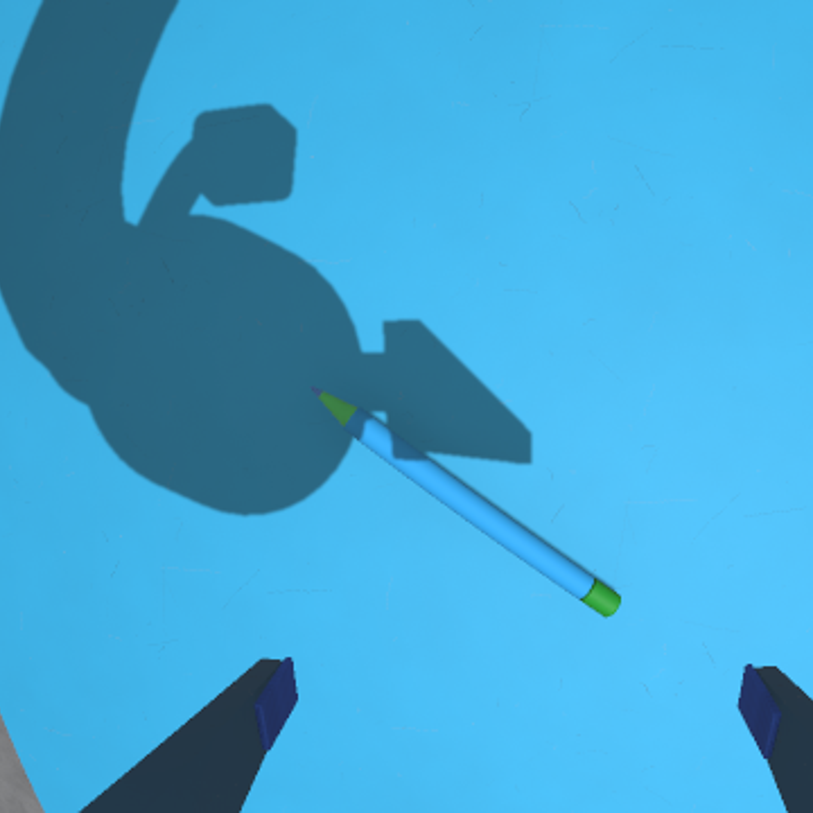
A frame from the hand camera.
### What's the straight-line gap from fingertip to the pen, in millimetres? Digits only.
105

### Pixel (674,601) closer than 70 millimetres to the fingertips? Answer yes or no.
no

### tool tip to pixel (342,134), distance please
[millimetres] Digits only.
190

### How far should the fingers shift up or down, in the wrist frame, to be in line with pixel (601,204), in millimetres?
up 103

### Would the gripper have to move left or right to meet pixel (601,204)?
right

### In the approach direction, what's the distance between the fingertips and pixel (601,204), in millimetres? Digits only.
123

